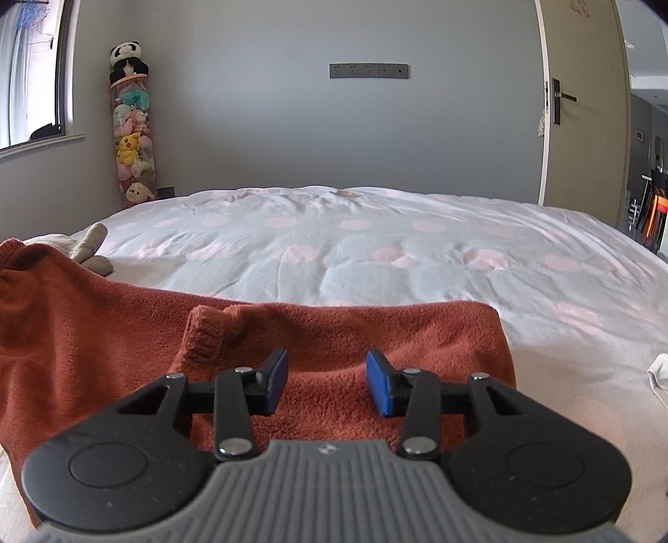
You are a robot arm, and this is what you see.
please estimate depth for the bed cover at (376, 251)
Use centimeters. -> 48.4 cm.
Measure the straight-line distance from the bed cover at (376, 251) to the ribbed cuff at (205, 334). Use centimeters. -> 34.0 cm.
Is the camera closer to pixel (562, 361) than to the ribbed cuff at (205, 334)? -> No.
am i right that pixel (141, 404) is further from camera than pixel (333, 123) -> No.
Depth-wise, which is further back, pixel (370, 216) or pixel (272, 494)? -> Pixel (370, 216).
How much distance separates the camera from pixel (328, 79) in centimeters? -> 142.3 cm.
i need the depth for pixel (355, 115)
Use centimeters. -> 148.5 cm.
